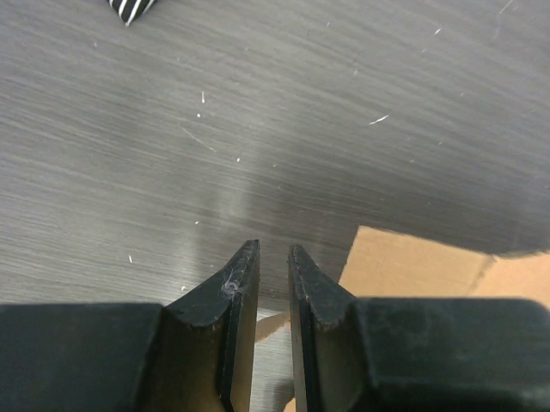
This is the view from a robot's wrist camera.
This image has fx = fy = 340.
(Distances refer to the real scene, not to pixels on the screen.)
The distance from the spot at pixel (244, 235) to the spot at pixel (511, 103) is thirty-six centimetres.
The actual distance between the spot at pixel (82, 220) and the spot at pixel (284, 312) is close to twenty-two centimetres.
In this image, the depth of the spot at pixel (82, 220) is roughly thirty centimetres.
